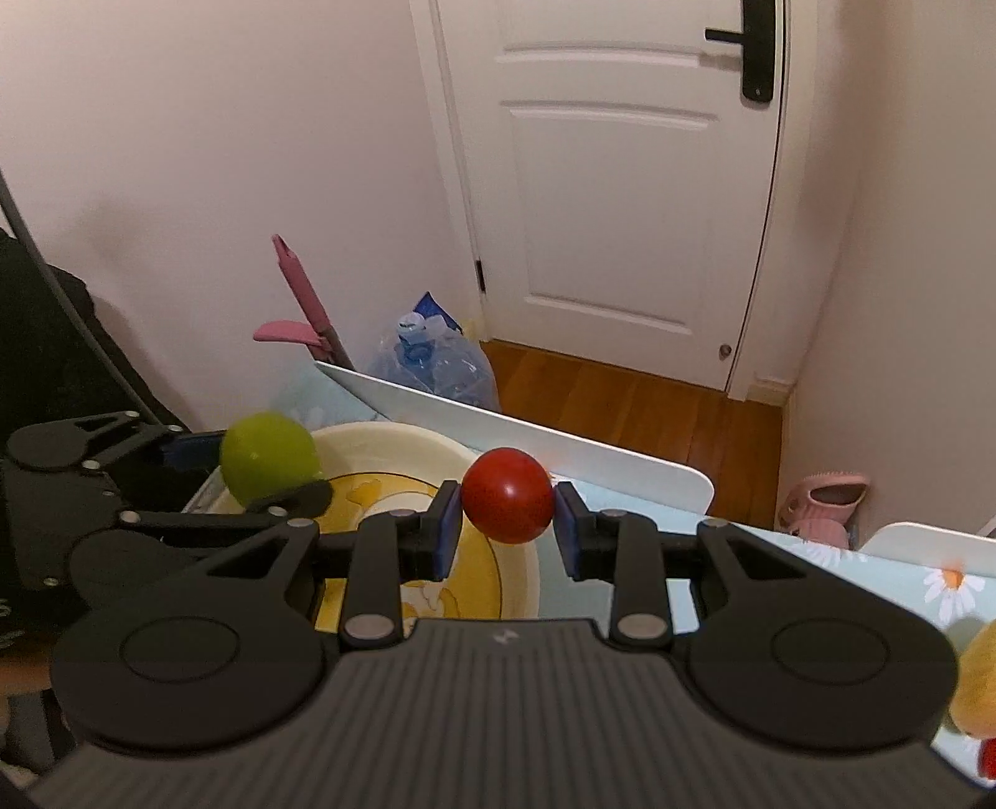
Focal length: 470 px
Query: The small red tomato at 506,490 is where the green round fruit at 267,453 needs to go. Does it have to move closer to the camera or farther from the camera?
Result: closer
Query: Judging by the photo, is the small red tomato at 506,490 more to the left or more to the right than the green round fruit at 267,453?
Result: right
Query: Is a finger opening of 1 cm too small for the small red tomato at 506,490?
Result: yes
